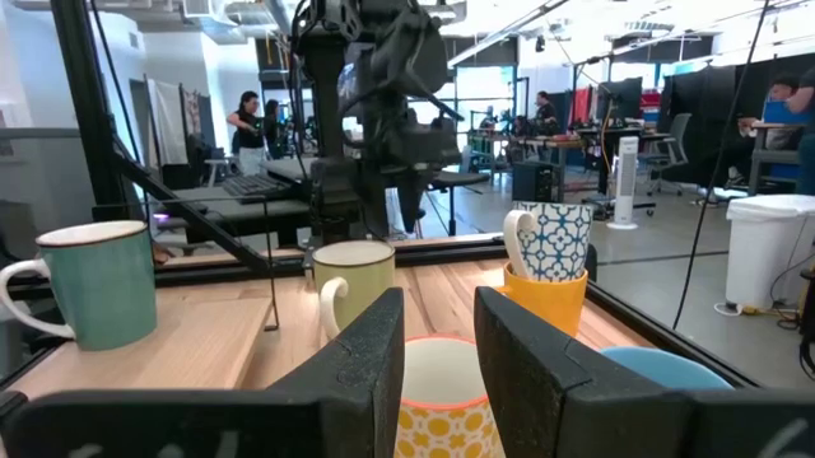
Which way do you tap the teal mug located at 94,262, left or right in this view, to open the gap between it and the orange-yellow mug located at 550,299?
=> left
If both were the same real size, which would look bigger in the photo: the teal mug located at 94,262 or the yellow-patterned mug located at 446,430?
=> the yellow-patterned mug
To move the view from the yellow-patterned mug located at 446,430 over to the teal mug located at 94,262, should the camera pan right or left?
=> left
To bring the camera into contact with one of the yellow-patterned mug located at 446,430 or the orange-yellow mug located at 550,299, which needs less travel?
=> the yellow-patterned mug
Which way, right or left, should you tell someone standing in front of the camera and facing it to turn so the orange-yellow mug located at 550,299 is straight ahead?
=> left
